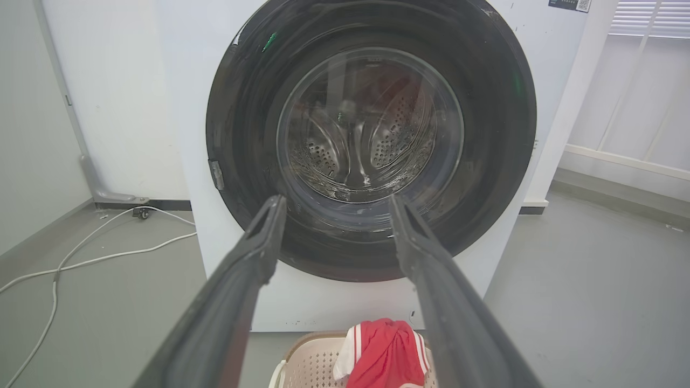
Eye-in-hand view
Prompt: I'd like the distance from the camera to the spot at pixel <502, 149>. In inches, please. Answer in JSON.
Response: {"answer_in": 15.8}

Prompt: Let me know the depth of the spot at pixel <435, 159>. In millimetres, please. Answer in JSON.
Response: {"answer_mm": 480}

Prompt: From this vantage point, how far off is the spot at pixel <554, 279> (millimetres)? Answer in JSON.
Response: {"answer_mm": 846}

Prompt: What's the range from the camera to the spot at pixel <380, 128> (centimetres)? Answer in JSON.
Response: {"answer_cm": 46.4}

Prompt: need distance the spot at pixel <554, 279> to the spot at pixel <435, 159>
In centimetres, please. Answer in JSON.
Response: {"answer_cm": 73.7}

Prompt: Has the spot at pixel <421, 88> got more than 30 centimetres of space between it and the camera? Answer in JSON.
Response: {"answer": true}

